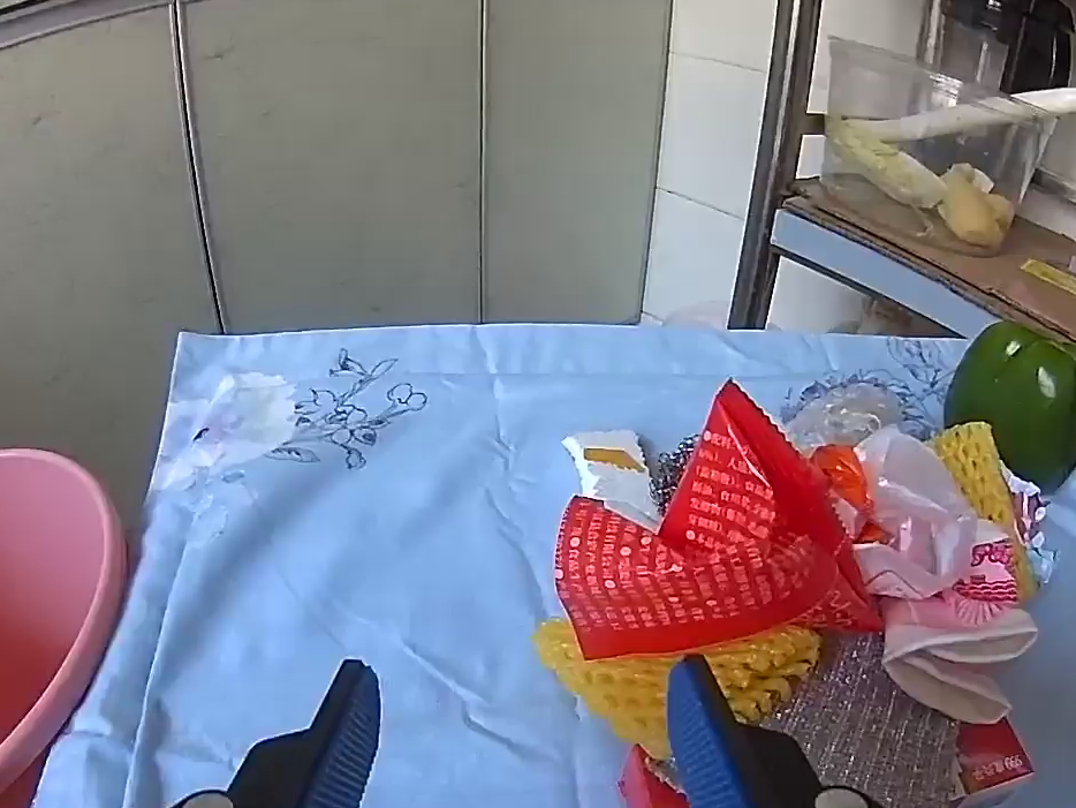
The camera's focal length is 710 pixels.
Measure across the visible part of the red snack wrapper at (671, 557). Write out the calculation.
Physical span: about 7.7 cm
Edge pixels: (561, 602), (826, 496)
Span in pixels = sqrt((826 - 561)^2 + (602 - 496)^2) = 285 px
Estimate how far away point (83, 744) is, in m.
0.194
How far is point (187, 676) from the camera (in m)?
0.226
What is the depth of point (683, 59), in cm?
97.9
